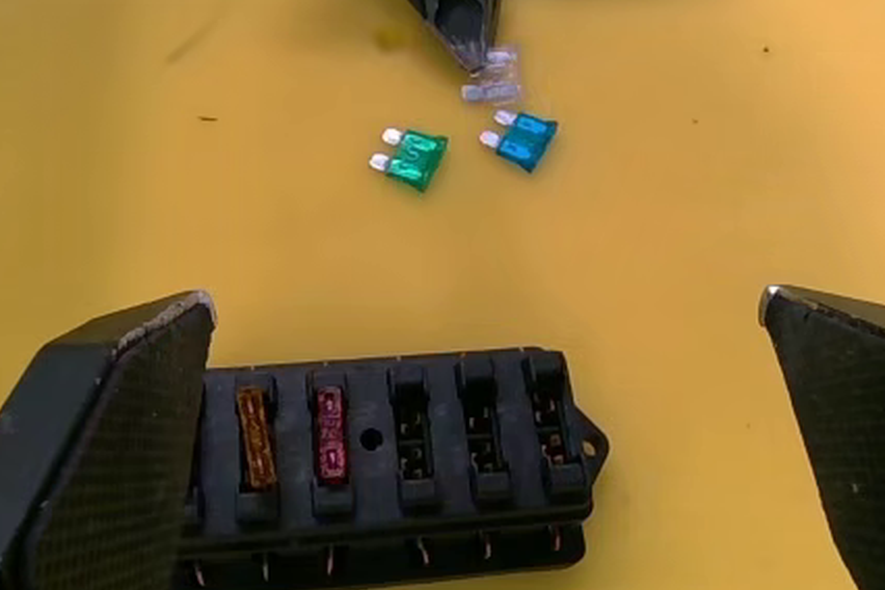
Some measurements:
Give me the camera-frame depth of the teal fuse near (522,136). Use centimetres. 23.8 cm
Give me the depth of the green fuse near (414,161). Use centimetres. 23.2 cm
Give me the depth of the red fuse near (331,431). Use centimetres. 16.4 cm
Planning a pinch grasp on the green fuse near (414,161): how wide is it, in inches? 0.7 in
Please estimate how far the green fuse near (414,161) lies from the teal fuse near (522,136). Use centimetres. 3.3 cm
